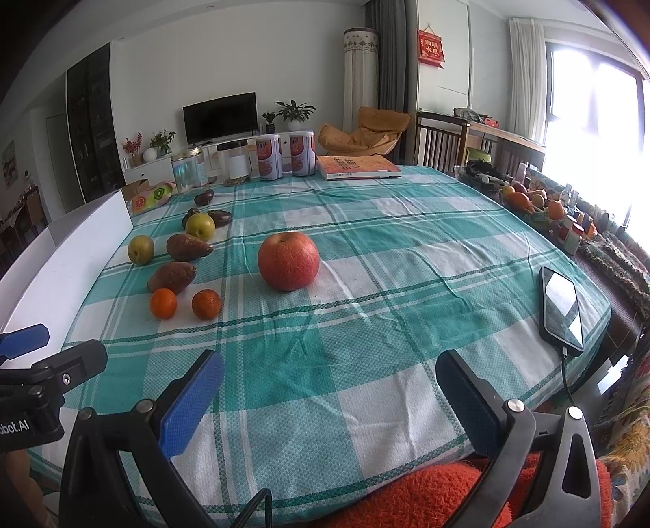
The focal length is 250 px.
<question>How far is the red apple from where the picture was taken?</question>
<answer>9.8 inches</answer>
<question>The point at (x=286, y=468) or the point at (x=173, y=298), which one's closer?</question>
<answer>The point at (x=286, y=468)</answer>
